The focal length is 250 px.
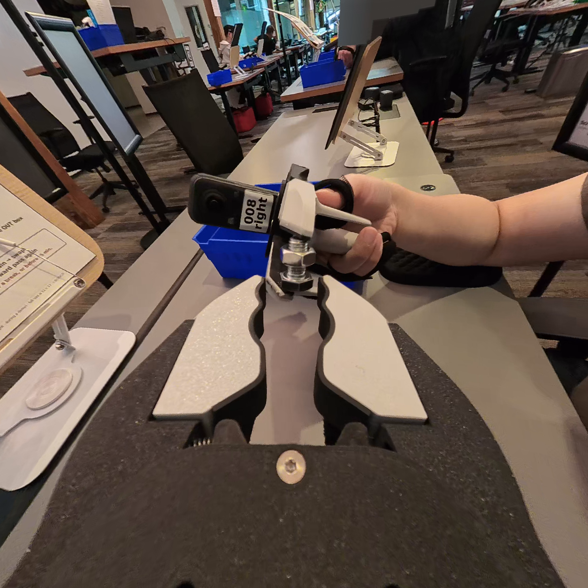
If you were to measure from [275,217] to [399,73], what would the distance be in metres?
1.838

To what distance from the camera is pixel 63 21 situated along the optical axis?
2.177 ft

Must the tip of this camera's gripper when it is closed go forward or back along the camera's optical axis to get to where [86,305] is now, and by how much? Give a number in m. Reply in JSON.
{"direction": "forward", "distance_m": 1.554}

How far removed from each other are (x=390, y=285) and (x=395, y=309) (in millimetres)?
54

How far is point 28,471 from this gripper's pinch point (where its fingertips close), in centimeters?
42.4

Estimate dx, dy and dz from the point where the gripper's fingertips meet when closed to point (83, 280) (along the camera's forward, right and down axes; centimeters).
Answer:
(18.3, -27.8, -1.0)

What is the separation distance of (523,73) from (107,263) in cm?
593.6

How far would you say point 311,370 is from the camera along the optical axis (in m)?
0.336

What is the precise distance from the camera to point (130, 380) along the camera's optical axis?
7.0 cm

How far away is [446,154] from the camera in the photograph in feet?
7.617

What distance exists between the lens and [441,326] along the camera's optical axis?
350mm

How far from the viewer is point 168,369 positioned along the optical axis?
0.073 metres

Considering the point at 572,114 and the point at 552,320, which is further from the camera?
the point at 572,114

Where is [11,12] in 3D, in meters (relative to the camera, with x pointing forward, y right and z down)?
(1.142, -1.306, -1.305)

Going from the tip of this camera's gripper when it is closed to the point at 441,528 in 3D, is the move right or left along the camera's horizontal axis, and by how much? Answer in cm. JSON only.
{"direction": "right", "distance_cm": 2.6}

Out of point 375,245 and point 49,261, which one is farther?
point 49,261

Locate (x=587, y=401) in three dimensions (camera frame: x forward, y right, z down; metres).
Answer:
(0.325, 0.386, 0.142)

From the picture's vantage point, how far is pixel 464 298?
0.376 metres

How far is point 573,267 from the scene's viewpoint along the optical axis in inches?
48.59

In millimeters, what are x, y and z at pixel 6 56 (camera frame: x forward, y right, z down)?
(3270, -3805, -3152)

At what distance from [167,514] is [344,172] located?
936 millimetres

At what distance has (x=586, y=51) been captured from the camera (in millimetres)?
2522

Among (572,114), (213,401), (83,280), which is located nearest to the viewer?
(213,401)

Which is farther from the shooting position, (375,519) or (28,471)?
(28,471)

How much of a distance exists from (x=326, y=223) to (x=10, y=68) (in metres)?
5.768

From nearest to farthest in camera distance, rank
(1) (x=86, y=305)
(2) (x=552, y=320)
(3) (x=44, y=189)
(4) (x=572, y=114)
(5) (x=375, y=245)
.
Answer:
(5) (x=375, y=245), (2) (x=552, y=320), (4) (x=572, y=114), (3) (x=44, y=189), (1) (x=86, y=305)

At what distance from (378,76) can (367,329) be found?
199.1 centimetres
